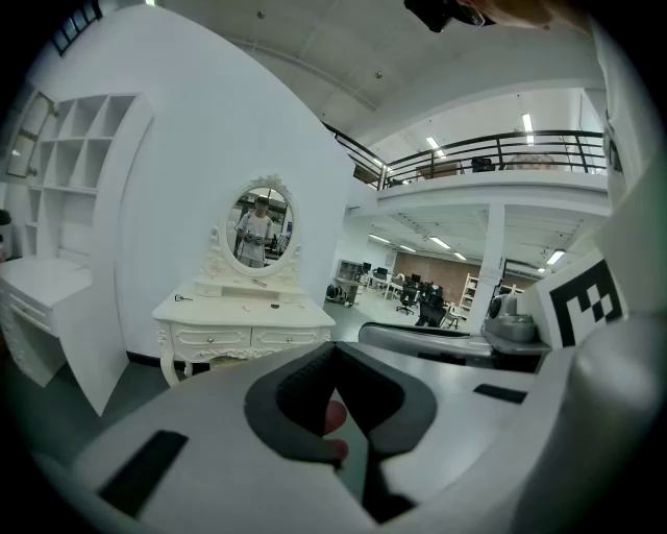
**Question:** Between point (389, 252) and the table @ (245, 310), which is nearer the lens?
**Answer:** table @ (245, 310)

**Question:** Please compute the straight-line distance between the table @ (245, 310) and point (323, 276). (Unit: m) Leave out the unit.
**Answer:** 0.718

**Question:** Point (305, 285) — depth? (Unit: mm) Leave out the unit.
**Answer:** 1275

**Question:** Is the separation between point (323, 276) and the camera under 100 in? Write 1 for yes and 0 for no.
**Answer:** 1

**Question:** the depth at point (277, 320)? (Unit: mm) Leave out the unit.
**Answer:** 790

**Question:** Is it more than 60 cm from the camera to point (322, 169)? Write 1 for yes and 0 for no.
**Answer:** 1

